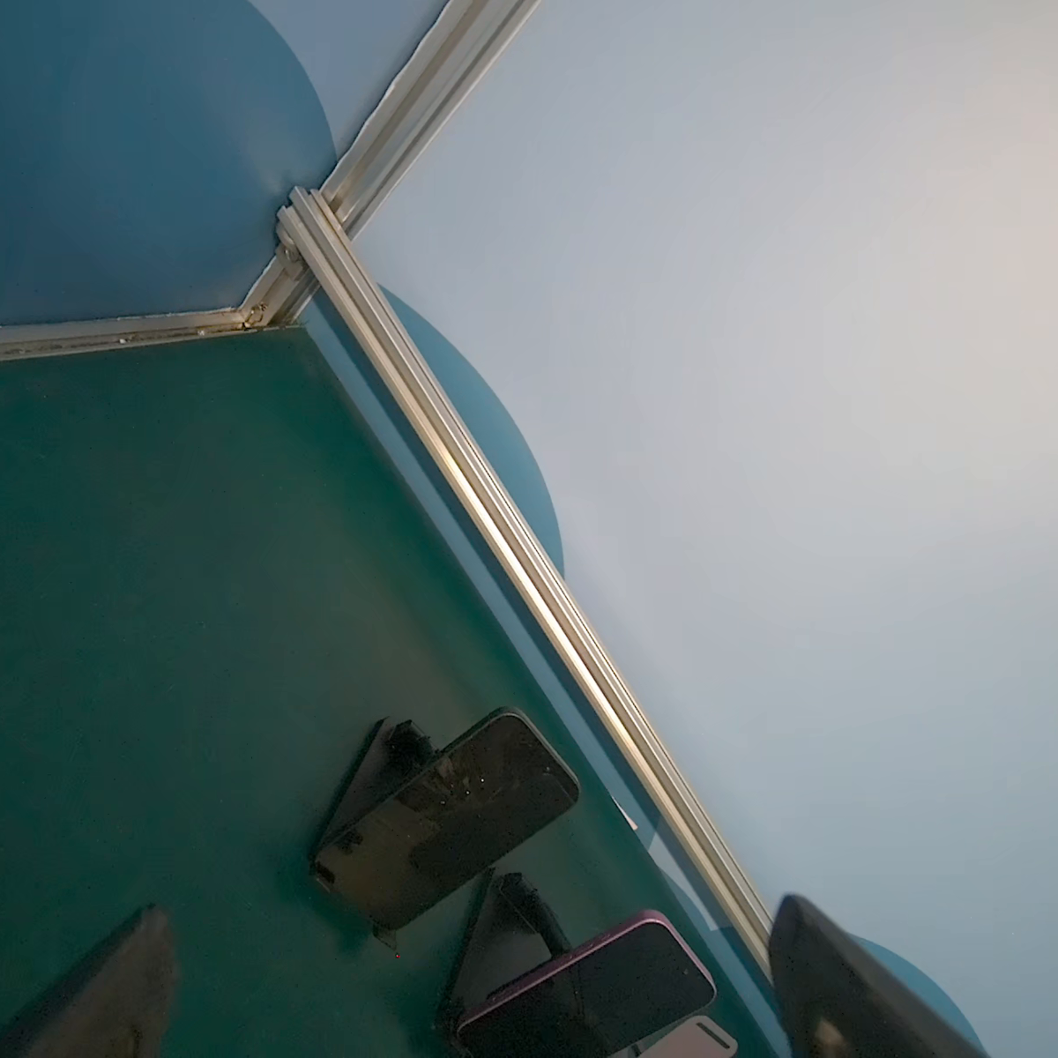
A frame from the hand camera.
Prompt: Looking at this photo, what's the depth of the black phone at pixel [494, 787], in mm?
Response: 318 millimetres

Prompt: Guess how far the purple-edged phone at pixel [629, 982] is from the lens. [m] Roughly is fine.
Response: 0.33 metres

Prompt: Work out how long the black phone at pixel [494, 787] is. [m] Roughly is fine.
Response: 0.15 metres

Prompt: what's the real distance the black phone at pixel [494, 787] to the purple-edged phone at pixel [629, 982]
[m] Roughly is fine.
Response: 0.13 metres

